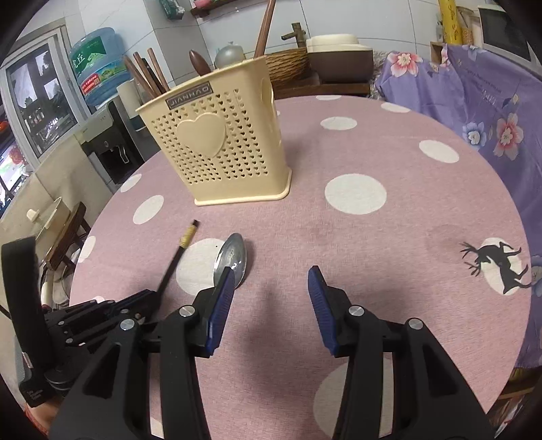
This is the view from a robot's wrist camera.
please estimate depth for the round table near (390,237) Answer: 17.1 centimetres
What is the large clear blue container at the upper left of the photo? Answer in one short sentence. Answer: It is a large water jug.
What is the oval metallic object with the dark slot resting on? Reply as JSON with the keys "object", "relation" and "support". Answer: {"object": "oval metallic object", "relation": "on", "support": "table"}
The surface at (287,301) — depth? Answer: 15.8 centimetres
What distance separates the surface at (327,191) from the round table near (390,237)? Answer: 9.2 centimetres
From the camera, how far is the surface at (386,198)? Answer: 20.3 centimetres
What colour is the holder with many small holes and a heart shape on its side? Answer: Cream or pale yellow
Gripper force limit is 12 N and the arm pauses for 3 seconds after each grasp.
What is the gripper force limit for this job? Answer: The gripper force limit is 12 N.
